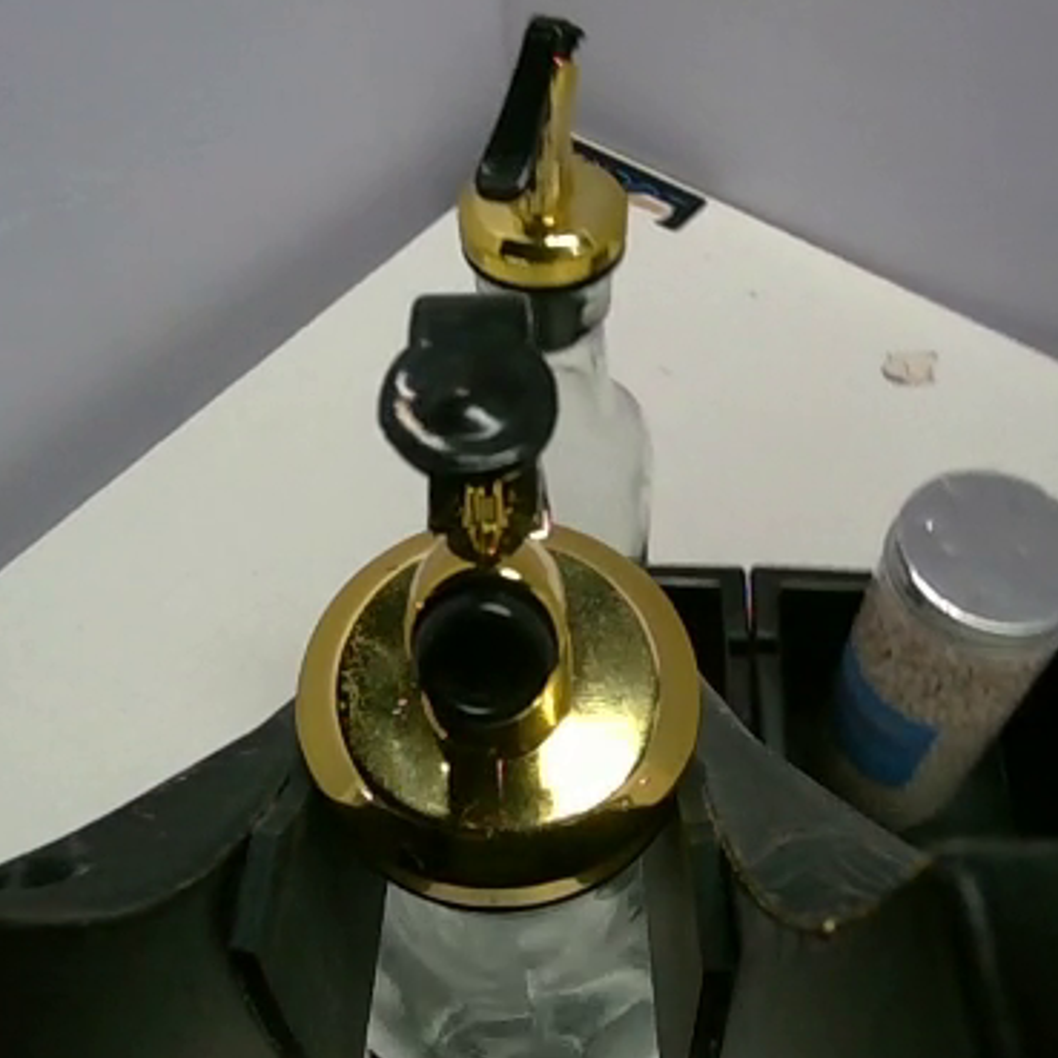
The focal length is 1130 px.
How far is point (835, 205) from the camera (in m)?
0.61
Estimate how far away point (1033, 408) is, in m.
0.56
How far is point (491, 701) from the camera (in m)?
0.10
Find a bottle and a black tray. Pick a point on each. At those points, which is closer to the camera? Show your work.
Bottle: at (497, 698), depth ≈ 10.2 cm
Black tray: at (706, 592), depth ≈ 40.5 cm
Compare the depths: 10.2 < 40.5
Answer: bottle
